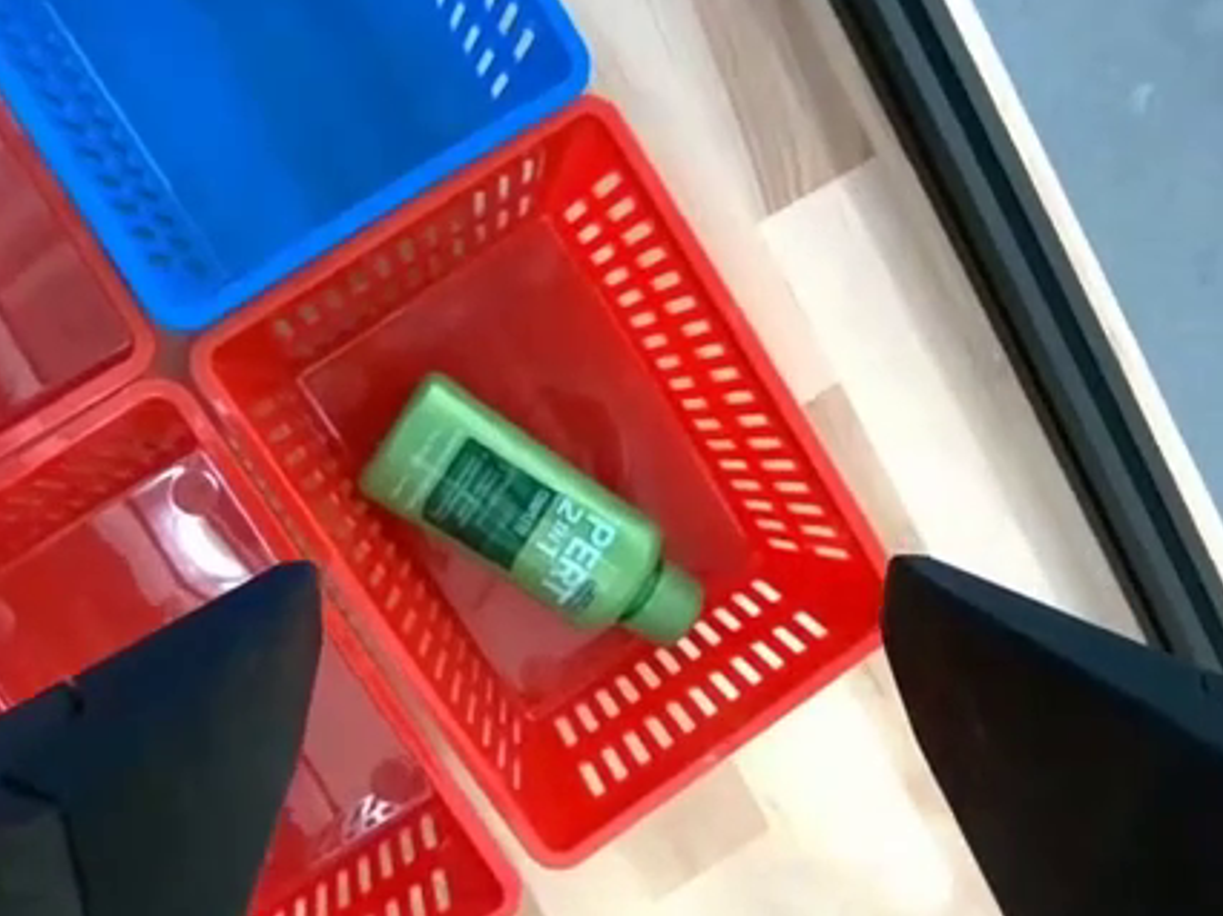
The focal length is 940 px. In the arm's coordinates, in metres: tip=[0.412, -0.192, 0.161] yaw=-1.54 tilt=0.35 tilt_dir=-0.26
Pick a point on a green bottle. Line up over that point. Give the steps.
Green bottle: at (460, 472)
Going straight down, the gripper lands at: (521, 514)
Error right in the image ≈ -0.016 m
Error up in the image ≈ 0.011 m
Image right, in the arm's axes = (cos(yaw), sin(yaw)) = (cos(-1.54), sin(-1.54)) = (0.031, -1.000)
Image up, in the arm's axes = (-sin(yaw), cos(yaw)) = (1.000, 0.031)
Move = error right * image right + error up * image up = -0.016 * (0.031, -1.000) + 0.011 * (1.000, 0.031) = (0.011, 0.016) m
Target = tip + move = (0.412, -0.192) + (0.011, 0.016) = (0.423, -0.176) m
Length of the move = sqrt(0.011^2 + 0.016^2) = 0.019 m
Lined up before the move (within 0.02 m)? 0.019 < 0.02, so yes
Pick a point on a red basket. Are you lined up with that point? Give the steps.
Red basket: at (535, 285)
Going straight down, the gripper lands at: (521, 514)
Error right in the image ≈ 0.006 m
Error up in the image ≈ 0.064 m
Image right, in the arm's axes = (cos(yaw), sin(yaw)) = (cos(-1.54), sin(-1.54)) = (0.031, -1.000)
Image up, in the arm's axes = (-sin(yaw), cos(yaw)) = (1.000, 0.031)
Move = error right * image right + error up * image up = 0.006 * (0.031, -1.000) + 0.064 * (1.000, 0.031) = (0.064, -0.004) m
Target = tip + move = (0.412, -0.192) + (0.064, -0.004) = (0.476, -0.196) m
Length of the move = sqrt(0.064^2 + (-0.004)^2) = 0.064 m
Lined up (within 0.02 m)? 0.064 >= 0.02, so no
